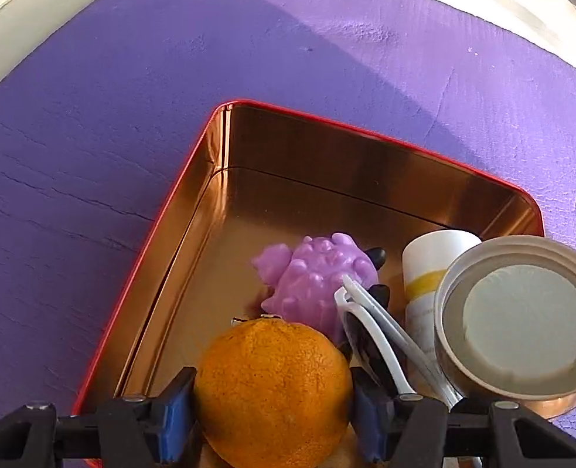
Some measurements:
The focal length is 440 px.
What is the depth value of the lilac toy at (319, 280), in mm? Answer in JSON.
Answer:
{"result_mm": 175}
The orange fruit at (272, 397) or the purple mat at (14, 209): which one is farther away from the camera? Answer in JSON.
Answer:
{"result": "purple mat"}
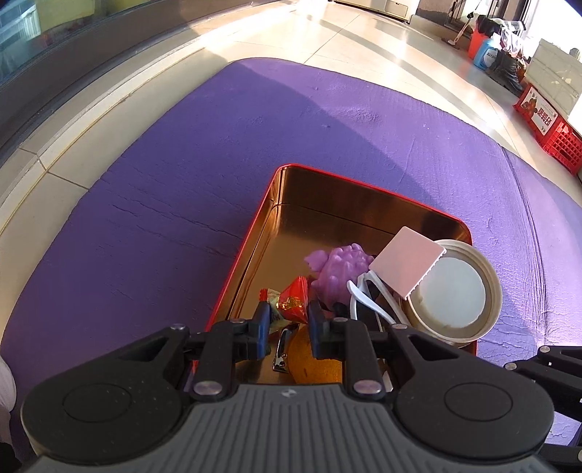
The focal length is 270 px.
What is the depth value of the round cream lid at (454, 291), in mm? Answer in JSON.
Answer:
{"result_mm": 157}
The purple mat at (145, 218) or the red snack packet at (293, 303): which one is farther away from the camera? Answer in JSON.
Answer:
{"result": "purple mat"}
